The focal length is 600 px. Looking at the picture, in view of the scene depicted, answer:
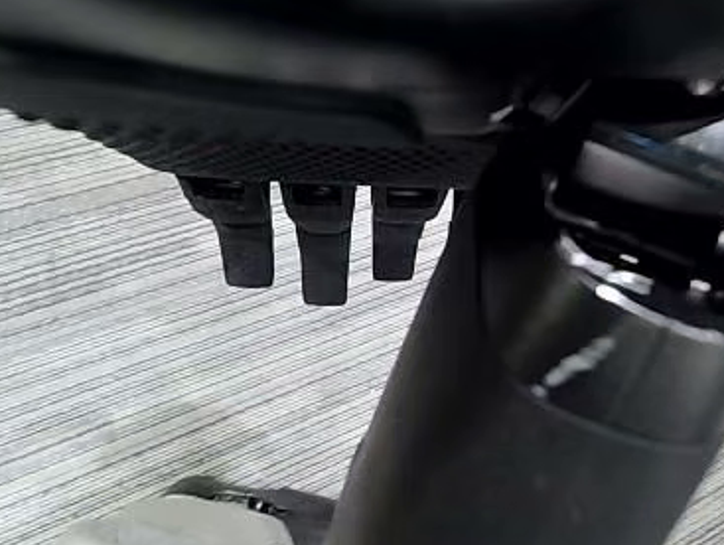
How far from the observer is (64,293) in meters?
0.617

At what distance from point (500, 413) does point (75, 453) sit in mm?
617

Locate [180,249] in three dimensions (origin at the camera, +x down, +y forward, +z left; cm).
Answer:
(-2.3, 64.6, 19.0)

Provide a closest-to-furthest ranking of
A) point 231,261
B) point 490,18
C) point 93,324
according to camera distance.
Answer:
point 490,18 → point 231,261 → point 93,324

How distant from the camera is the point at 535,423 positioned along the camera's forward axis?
0.066 metres

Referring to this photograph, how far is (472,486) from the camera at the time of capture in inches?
2.85

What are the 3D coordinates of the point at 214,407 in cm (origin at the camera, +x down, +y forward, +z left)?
(13.9, 62.0, 15.1)

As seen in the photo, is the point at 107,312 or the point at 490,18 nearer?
the point at 490,18

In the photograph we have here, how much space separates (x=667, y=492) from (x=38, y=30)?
0.080m

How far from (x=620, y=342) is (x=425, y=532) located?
0.123 ft

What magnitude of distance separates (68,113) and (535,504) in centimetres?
6.9

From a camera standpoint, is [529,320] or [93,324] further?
[93,324]

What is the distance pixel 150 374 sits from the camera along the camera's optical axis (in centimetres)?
61.5

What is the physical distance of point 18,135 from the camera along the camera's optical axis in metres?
0.642

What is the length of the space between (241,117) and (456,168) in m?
0.032

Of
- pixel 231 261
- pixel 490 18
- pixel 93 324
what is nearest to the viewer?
pixel 490 18

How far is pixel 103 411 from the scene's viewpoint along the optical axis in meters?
0.601

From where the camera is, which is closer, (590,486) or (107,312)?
(590,486)

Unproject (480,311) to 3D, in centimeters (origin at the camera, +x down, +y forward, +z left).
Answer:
(0.5, 6.8, -1.4)

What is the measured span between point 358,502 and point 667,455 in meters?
0.048

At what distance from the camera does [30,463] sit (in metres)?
0.580

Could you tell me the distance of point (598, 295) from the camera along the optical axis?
6.1 centimetres

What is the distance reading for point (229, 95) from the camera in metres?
0.062
